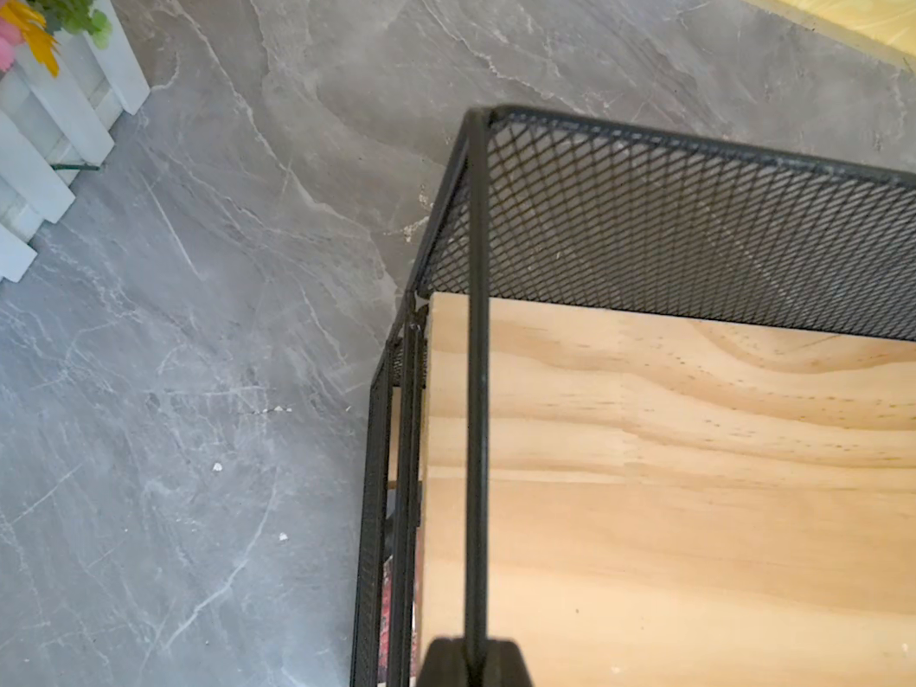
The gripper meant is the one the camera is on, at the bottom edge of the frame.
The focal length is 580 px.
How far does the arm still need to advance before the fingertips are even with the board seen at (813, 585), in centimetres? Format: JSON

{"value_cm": 7.6}

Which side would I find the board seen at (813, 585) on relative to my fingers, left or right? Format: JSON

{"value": "right"}

